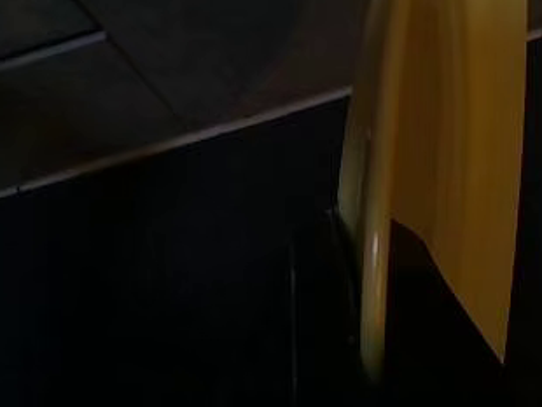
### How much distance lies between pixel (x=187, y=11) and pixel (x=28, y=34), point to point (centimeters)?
approx. 9.5 centimeters

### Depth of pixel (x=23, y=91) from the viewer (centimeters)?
approx. 47.7 centimeters

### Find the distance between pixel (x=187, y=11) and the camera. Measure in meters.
approx. 0.428 meters

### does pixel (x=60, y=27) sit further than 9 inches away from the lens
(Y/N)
Y

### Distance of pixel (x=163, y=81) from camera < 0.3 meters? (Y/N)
N

